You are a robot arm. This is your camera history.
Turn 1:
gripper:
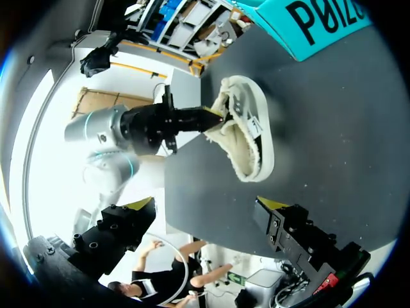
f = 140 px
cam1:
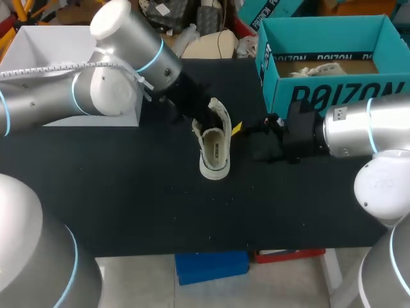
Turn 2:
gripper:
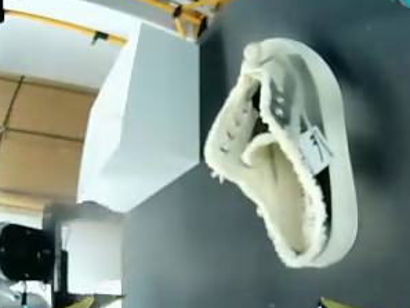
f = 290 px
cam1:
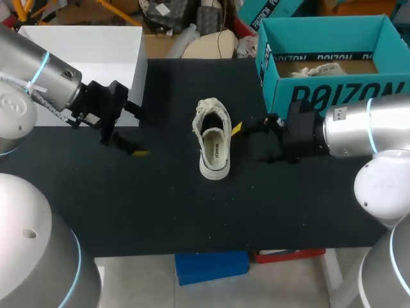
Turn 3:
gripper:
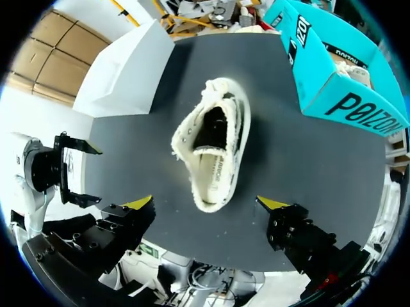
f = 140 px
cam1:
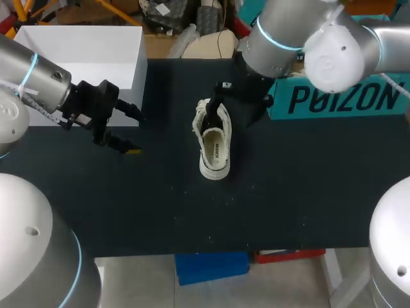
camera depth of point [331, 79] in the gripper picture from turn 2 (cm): 28.3
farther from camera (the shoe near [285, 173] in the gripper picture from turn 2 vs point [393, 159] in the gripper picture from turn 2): shoe near [285, 173] in the gripper picture from turn 2
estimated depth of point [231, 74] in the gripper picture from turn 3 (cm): 29.2
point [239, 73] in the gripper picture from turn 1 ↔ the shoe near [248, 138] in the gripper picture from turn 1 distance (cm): 25.8
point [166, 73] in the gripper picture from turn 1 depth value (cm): 193.5
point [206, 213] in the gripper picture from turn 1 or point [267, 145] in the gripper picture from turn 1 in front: point [267, 145] in the gripper picture from turn 1
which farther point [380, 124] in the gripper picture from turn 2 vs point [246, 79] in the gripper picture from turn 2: point [246, 79] in the gripper picture from turn 2
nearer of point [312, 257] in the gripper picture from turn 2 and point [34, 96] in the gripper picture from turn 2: point [312, 257] in the gripper picture from turn 2
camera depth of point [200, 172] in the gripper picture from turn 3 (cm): 24.0
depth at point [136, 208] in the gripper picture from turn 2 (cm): 70.2
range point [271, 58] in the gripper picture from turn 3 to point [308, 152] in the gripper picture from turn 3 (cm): 25.8
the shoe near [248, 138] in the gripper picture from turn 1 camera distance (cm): 21.6
